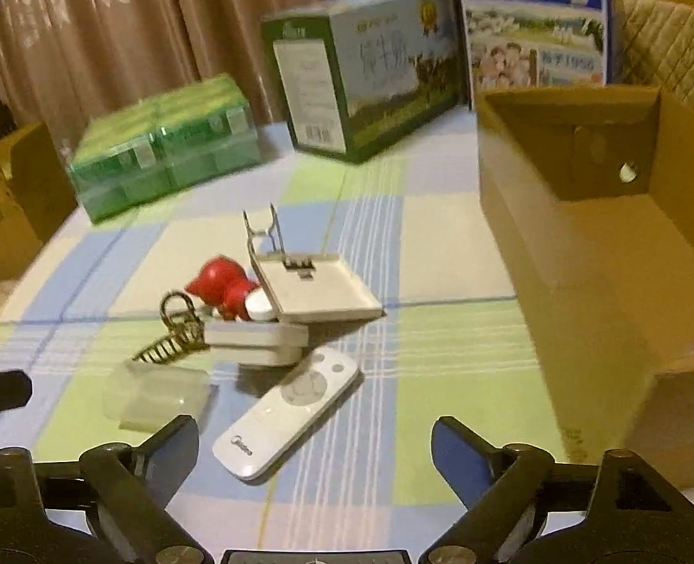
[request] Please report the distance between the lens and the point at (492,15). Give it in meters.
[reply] 0.55
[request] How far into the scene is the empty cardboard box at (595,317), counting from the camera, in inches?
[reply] 8
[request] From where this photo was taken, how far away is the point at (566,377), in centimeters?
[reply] 25
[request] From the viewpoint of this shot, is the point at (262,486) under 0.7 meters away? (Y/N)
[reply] Y
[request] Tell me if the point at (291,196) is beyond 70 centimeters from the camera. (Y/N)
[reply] N
